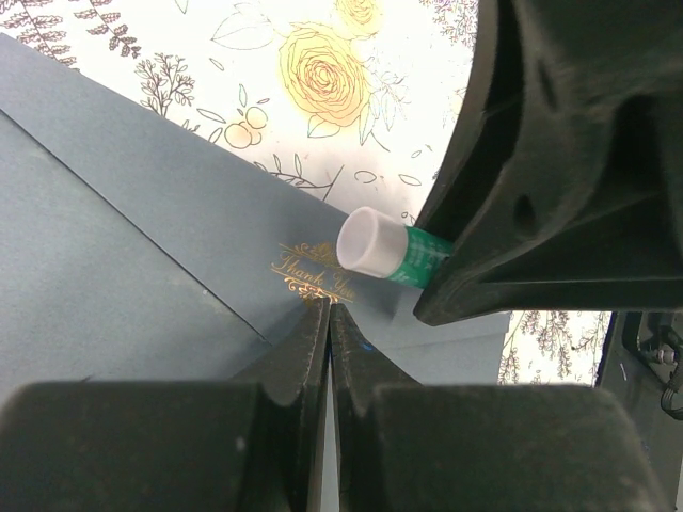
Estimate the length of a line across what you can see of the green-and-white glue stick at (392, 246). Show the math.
Physical size: about 1.7 cm
Endpoints: (380, 277), (402, 225)
Size in pixels = sqrt((402 - 380)^2 + (277 - 225)^2) = 56 px
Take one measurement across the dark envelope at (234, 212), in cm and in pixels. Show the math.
Physical size: about 4.5 cm
Endpoints: (193, 280), (261, 171)
Size in pixels = sqrt((261 - 193)^2 + (280 - 171)^2) = 128 px
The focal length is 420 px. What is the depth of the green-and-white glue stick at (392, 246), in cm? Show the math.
Distance from the camera = focal length * physical size / size in pixels = 420 * 1.7 / 56 = 12.8 cm
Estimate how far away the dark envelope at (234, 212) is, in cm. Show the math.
Distance from the camera = focal length * physical size / size in pixels = 420 * 4.5 / 128 = 14.8 cm
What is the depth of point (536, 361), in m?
0.221
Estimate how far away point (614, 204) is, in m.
0.071
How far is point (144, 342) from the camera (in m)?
0.120
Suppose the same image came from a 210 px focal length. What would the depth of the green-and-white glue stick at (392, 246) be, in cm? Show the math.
Distance from the camera = focal length * physical size / size in pixels = 210 * 1.7 / 56 = 6.4 cm
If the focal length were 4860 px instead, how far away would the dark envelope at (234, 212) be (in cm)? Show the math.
Distance from the camera = focal length * physical size / size in pixels = 4860 * 4.5 / 128 = 170.9 cm
